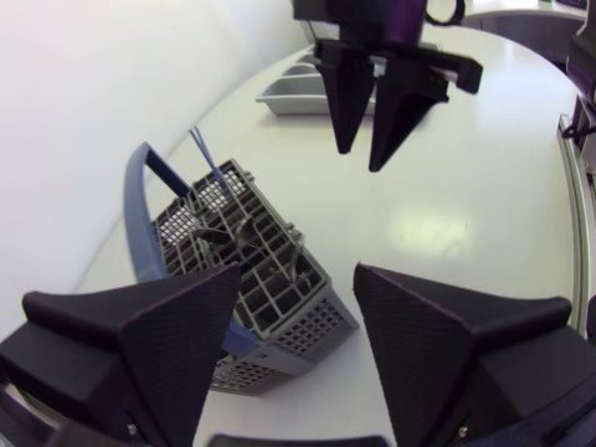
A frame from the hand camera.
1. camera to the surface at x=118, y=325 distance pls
Approx. 40 millimetres.
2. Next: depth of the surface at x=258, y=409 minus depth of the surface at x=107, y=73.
Approx. -269 millimetres.
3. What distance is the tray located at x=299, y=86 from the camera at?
Approx. 570 millimetres.
